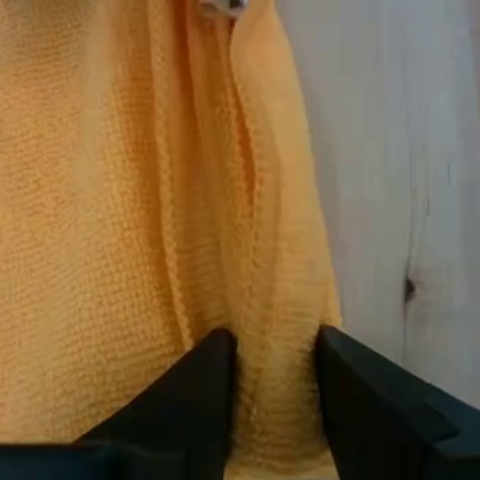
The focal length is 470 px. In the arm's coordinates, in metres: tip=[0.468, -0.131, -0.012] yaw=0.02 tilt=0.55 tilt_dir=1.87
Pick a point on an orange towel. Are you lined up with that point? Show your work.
Orange towel: at (270, 343)
Spot straight below the gripper: (271, 350)
Error right in the picture ≈ 0.001 m
Error up in the picture ≈ 0.001 m
Picture right, in the arm's axes = (cos(yaw), sin(yaw)) = (cos(0.02), sin(0.02)) = (1.000, 0.020)
Picture up, in the arm's axes = (-sin(yaw), cos(yaw)) = (-0.020, 1.000)
Move = error right · picture right + error up · picture up = 0.001 · (1.000, 0.020) + 0.001 · (-0.020, 1.000) = (0.001, 0.001) m
New position = tip + move = (0.468, -0.131) + (0.001, 0.001) = (0.469, -0.130) m
Distance to move = √(0.001² + 0.001²) = 0.001 m
Lined up (within 0.02 m)? 0.001 < 0.02, so yes
